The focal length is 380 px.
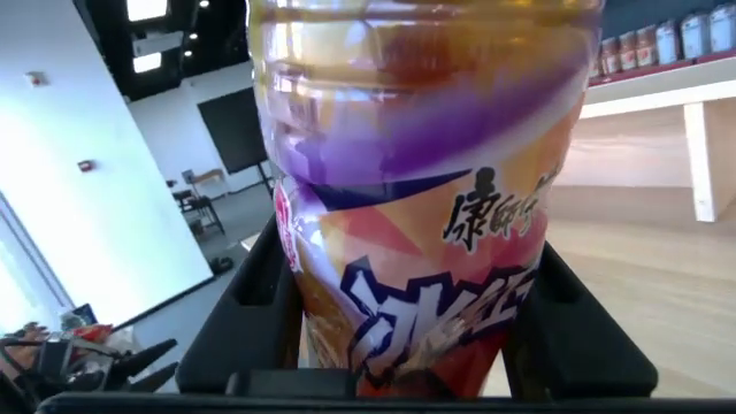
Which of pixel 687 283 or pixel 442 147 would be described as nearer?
pixel 442 147

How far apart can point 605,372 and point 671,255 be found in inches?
20.00

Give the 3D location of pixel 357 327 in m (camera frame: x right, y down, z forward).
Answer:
(-0.002, 0.025, 0.079)

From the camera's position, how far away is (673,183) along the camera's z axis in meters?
0.60

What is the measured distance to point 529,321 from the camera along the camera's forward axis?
0.262ft

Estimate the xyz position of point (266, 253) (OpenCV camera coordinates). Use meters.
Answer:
(-0.025, 0.011, 0.096)

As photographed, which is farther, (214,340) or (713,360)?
(713,360)

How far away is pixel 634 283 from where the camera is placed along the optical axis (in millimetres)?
434

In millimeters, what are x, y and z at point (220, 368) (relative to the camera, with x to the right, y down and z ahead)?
(-26, 28, 67)

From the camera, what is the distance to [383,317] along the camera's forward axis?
0.08 meters

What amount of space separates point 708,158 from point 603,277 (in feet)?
0.65

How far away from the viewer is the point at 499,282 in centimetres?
7.6

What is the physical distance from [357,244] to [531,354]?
0.04m

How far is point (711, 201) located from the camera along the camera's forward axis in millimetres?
479

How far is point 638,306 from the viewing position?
1.313ft

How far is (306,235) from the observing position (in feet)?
0.24

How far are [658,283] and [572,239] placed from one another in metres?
0.15

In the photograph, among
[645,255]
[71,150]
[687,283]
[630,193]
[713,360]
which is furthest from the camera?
[71,150]

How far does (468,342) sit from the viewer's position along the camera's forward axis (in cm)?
8.2

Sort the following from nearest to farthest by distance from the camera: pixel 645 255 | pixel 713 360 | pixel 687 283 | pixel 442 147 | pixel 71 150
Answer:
pixel 442 147 < pixel 713 360 < pixel 687 283 < pixel 645 255 < pixel 71 150

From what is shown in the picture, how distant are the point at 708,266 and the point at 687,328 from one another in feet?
0.37

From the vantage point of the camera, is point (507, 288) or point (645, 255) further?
point (645, 255)

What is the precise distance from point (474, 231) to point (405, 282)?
0.052 ft
